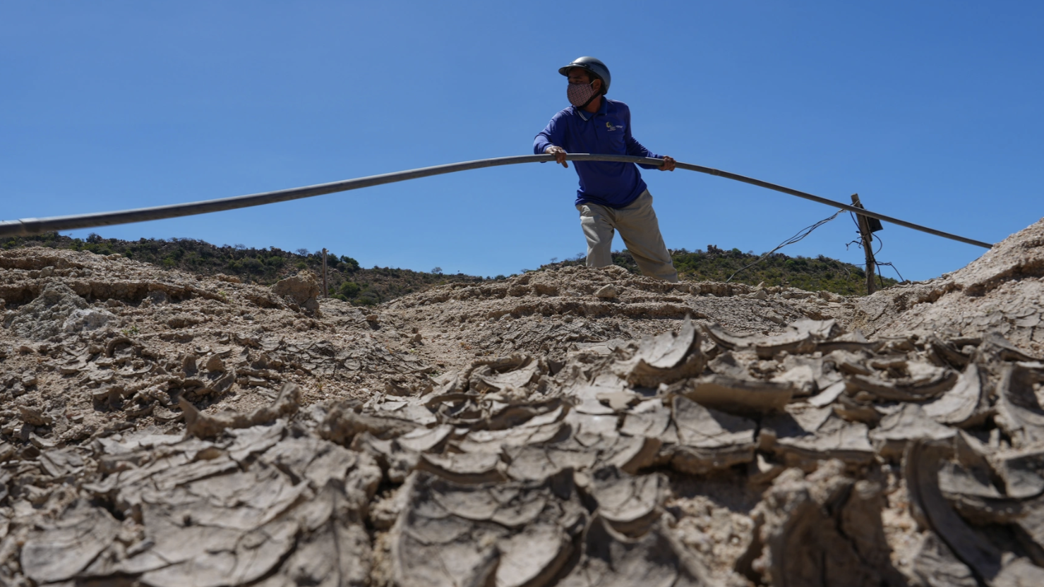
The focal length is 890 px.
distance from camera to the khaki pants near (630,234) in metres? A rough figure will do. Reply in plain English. Roughly 4.9 m.
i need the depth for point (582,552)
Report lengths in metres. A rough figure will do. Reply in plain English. It's 1.7 m away.
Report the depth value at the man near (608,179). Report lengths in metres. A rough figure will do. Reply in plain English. Approximately 4.7 m.
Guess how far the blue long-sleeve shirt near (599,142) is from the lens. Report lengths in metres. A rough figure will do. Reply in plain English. Somewhere near 4.6 m.
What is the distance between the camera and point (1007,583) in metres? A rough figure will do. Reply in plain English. It's roughly 1.7 m from the lens.
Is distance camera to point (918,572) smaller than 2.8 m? Yes.
